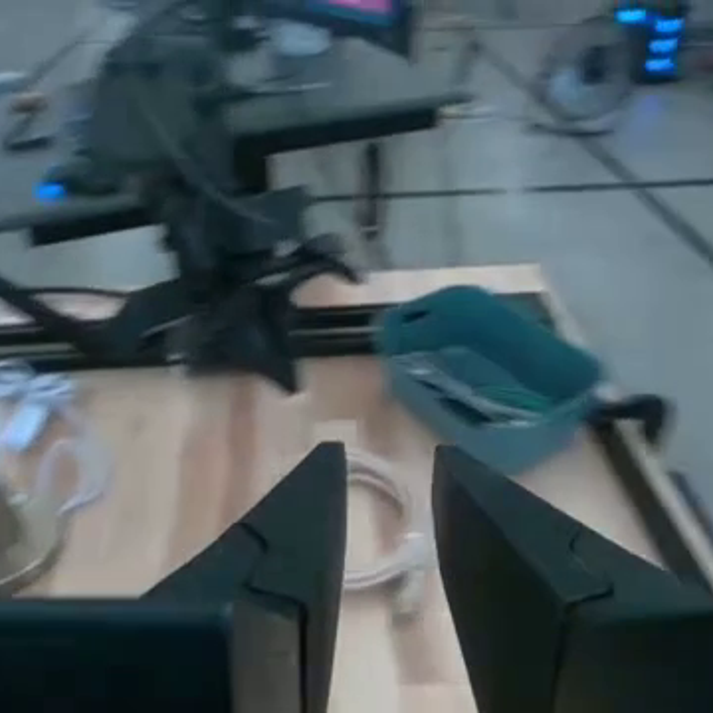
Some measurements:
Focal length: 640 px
**Question:** Say the depth of the teal bin. No need to be exact.
**Answer:** 67 cm

**Question:** Before I do anything, I need to know how wide the teal bin is. No need to be exact.
**Answer:** 22 cm

